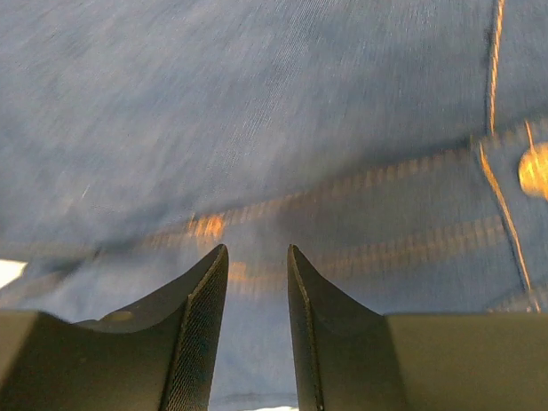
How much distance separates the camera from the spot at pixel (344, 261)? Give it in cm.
21.0 cm.
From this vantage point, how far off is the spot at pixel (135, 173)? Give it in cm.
20.3 cm.
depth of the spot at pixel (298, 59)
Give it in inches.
6.2 in.
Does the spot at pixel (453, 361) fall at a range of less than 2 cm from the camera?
No.
